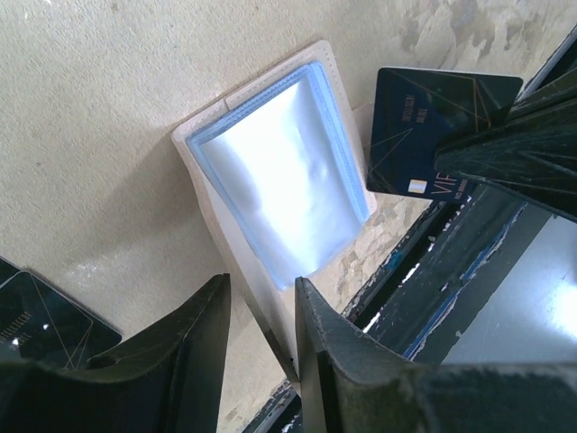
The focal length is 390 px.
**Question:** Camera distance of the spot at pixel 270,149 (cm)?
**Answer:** The spot at pixel 270,149 has a depth from the camera of 17.7 cm.

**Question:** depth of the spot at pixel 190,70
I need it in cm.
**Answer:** Along the camera's viewing axis, the spot at pixel 190,70 is 15.4 cm out.

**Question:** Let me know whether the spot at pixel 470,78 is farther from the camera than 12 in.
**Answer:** nope

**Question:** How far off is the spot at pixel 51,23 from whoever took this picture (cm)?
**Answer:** The spot at pixel 51,23 has a depth from the camera of 12.5 cm.

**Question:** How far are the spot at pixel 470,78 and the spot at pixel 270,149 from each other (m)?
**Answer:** From the spot at pixel 470,78 to the spot at pixel 270,149 it is 0.087 m.

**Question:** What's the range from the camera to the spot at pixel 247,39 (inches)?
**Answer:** From where the picture was taken, the spot at pixel 247,39 is about 6.4 in away.

